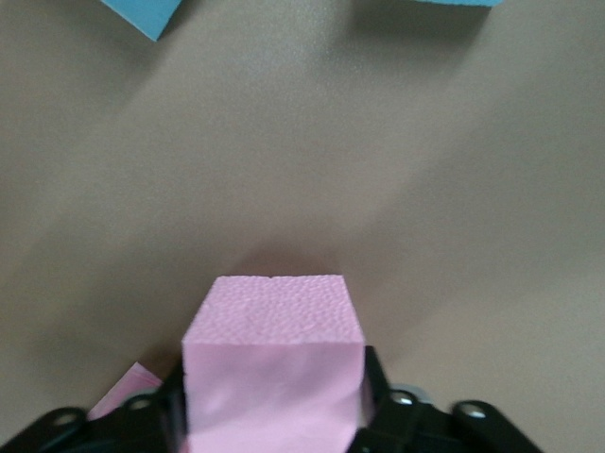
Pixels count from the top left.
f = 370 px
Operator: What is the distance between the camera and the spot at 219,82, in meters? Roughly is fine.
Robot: Approx. 0.16 meters
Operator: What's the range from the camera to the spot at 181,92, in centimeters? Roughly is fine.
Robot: Approx. 16 centimeters
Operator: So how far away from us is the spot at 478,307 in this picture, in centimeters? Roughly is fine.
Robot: Approx. 18 centimeters
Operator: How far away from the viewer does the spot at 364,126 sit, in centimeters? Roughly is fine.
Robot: Approx. 16 centimeters
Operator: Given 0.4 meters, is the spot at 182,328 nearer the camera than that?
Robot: Yes
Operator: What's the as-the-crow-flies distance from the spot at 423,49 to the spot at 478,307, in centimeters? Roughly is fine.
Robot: Approx. 13 centimeters
